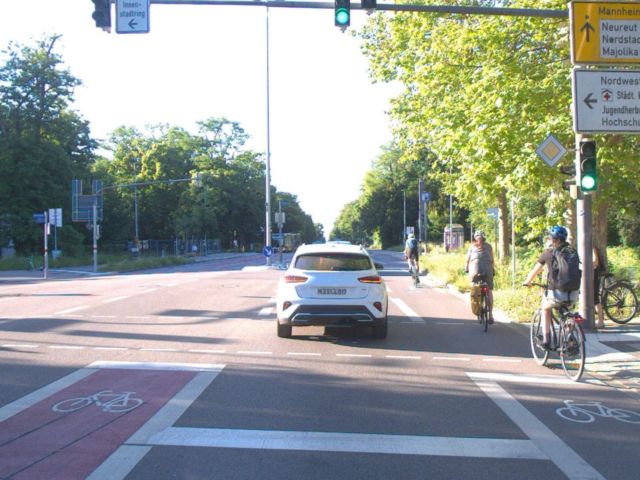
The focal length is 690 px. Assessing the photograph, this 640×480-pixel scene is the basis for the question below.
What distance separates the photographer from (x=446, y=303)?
17407 mm

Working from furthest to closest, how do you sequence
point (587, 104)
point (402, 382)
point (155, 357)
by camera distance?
point (587, 104)
point (155, 357)
point (402, 382)

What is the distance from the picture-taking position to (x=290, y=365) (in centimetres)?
871

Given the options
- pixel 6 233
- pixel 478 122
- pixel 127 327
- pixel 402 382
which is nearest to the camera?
pixel 402 382

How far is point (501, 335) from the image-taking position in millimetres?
11801

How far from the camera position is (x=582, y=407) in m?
6.51

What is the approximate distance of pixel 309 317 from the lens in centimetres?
1031

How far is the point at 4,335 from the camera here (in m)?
11.5

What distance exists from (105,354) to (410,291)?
12792 millimetres

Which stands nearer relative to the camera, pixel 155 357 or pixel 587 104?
pixel 155 357

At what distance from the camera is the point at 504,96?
42.6ft

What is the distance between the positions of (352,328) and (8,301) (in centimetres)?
1305

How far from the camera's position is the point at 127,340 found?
36.4 feet

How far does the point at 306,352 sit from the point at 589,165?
8.57m

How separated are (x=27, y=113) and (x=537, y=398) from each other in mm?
52460

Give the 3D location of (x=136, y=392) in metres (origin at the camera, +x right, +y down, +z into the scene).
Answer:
(-1.90, 1.50, 7.25)

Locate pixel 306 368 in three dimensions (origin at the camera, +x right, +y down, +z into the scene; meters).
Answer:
(-0.17, 1.51, 8.54)

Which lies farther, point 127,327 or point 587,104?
point 127,327

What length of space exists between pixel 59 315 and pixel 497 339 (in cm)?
898

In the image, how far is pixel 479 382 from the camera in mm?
7743

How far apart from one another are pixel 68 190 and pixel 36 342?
49330 millimetres

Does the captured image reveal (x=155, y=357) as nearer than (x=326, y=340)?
Yes

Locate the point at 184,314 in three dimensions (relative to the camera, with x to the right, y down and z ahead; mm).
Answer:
(-2869, 1501, 14836)
